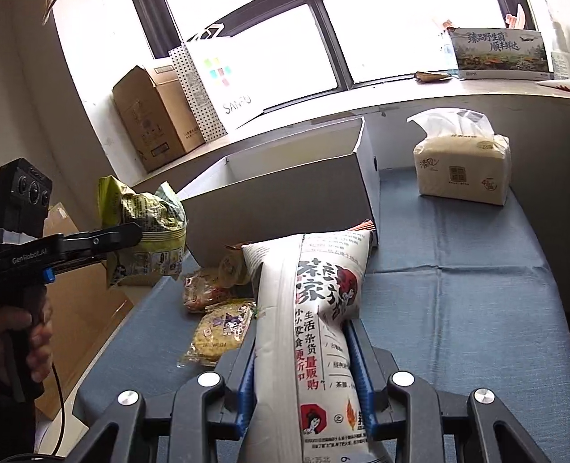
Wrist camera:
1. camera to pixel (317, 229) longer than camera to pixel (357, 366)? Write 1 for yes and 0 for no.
1
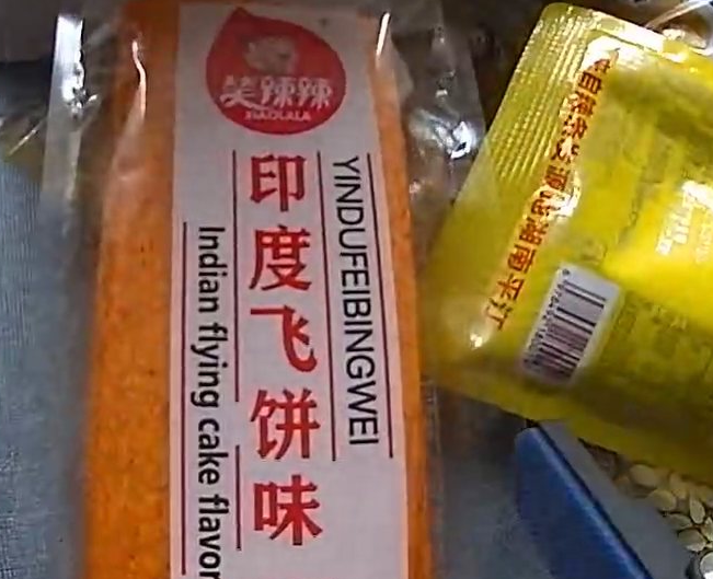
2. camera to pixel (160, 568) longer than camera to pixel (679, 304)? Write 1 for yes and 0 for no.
0
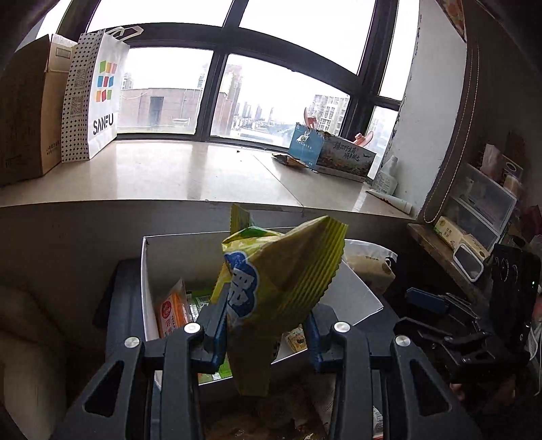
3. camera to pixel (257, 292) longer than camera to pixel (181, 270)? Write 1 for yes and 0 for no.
0
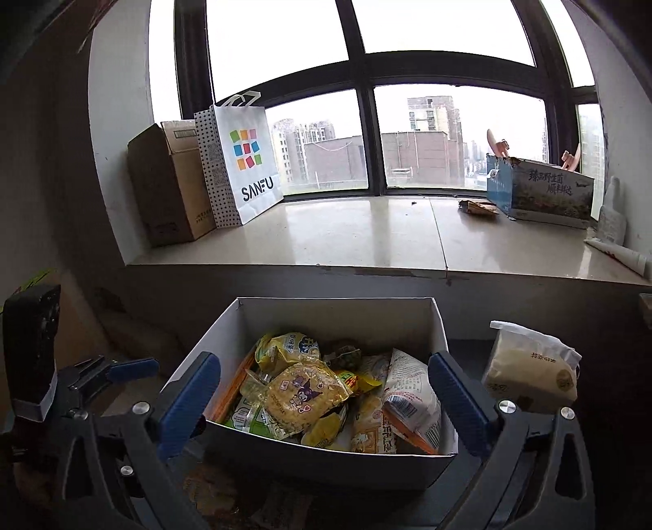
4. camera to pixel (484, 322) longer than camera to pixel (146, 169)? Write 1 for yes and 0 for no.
0
